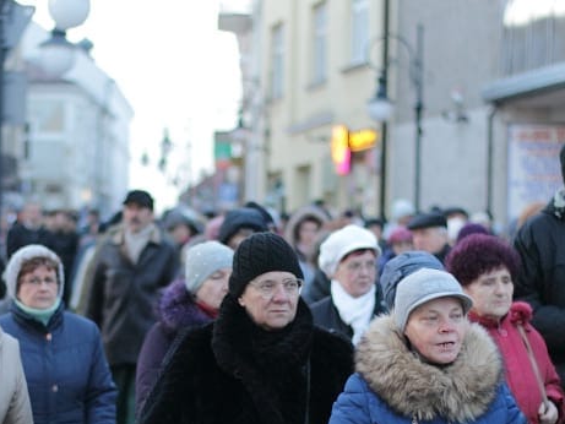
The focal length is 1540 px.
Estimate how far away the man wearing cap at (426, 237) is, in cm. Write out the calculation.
Endpoints: (439, 212), (439, 260)
Real size ≈ 31.9 cm
Apparent size = 260 - 212 = 48 px
Depth = focal length × real size / apparent size = 1540 × 31.9 / 48 = 1023.5 cm
